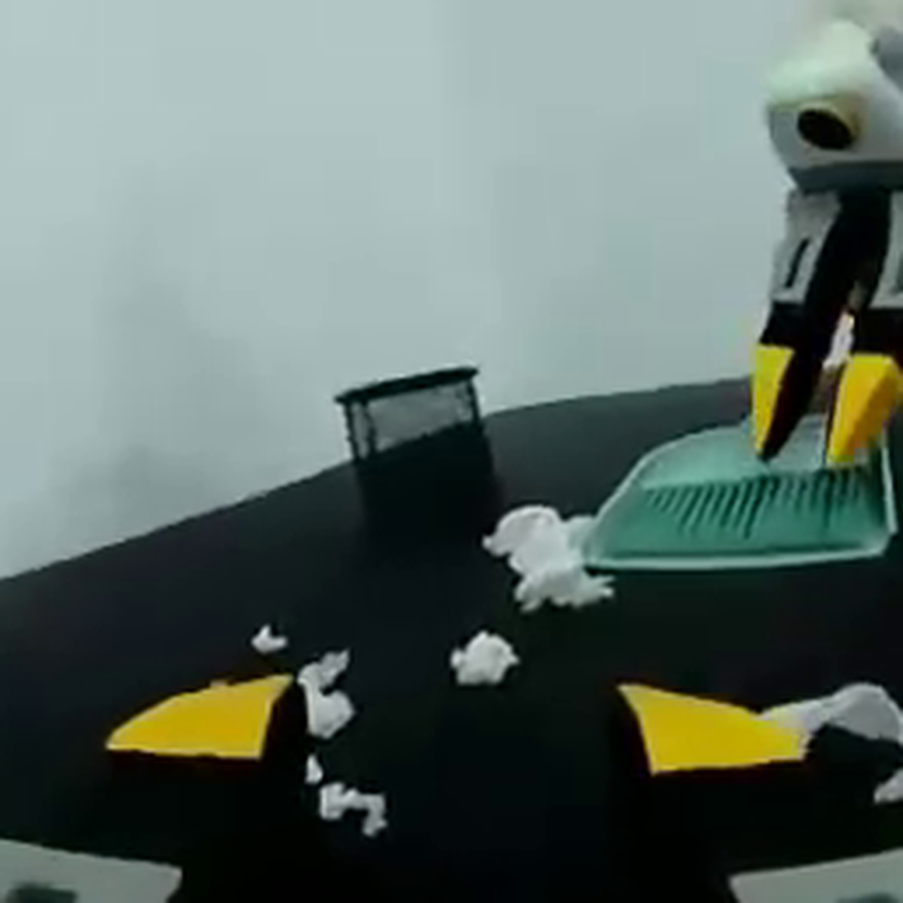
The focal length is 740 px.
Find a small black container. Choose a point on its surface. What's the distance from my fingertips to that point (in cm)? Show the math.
Where the fingertips would meet: pixel (444, 638), depth: about 12.4 cm
Small black container: pixel (421, 460), depth: about 44.2 cm
Forward = object depth - fingertip depth = 44.2 - 12.4 = 31.8 cm
Right of the fingertips: about -2.0 cm
Down from the fingertips: about 1.4 cm
Distance = sqrt(forward^2 + right^2 + down^2) = sqrt(31.8^2 + (-2.0)^2 + 1.4^2) = 31.9 cm
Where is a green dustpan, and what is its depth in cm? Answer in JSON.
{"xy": [701, 502], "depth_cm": 34.3}
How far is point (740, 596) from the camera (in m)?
0.252
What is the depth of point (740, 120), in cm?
75.3
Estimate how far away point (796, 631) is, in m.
0.212
